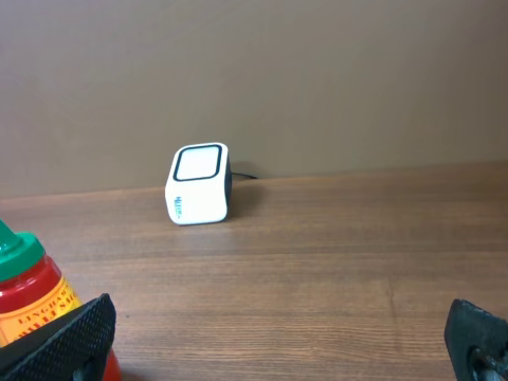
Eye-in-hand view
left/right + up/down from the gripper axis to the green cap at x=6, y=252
Shift 0.165m to the left and 0.048m down.
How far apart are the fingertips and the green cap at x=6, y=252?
I estimate 0.197m.
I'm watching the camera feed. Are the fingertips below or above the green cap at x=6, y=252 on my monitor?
The fingertips appear below the green cap at x=6, y=252 in the photo.
